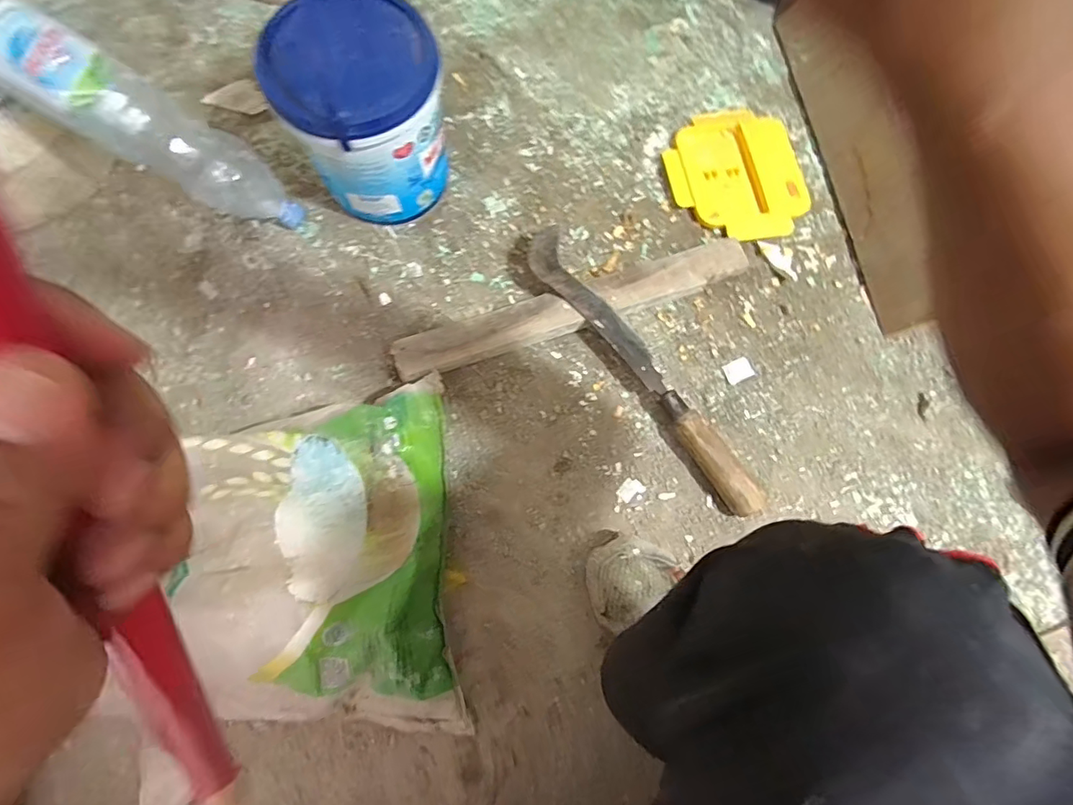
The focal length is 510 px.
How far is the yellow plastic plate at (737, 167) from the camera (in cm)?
72.3
